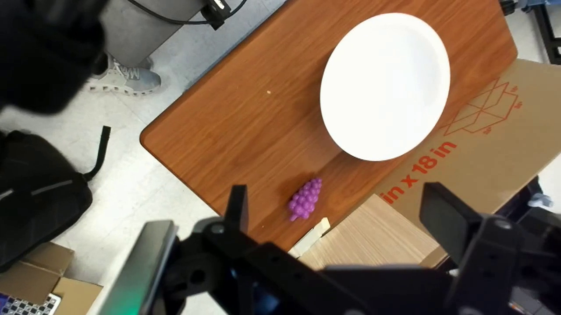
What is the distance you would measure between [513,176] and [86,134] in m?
1.17

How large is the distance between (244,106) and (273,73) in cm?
6.6

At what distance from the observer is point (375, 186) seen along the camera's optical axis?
609 millimetres

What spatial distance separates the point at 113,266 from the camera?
1.25m

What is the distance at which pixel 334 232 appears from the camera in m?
0.60

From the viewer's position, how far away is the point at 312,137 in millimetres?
536

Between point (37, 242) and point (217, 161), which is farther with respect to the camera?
point (37, 242)

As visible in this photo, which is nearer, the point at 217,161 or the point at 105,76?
the point at 217,161

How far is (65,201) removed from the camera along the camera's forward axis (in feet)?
3.28

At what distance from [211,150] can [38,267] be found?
907 mm

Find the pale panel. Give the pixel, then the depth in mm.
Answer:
(373, 236), 541 mm

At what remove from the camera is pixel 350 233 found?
577 mm

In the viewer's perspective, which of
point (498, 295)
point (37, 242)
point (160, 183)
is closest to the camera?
point (498, 295)

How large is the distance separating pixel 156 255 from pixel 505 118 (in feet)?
2.05

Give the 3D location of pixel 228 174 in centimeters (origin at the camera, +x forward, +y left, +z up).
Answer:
(51.4, 8.5, -2.6)

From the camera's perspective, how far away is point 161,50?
105.9cm

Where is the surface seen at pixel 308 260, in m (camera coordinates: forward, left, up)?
(0.592, -0.050, -0.189)

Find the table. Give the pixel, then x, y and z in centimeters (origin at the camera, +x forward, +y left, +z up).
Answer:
(246,122), at (49.7, 5.4, 5.6)

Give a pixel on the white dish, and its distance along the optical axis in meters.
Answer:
(386,87), 0.533 meters

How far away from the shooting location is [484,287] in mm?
77
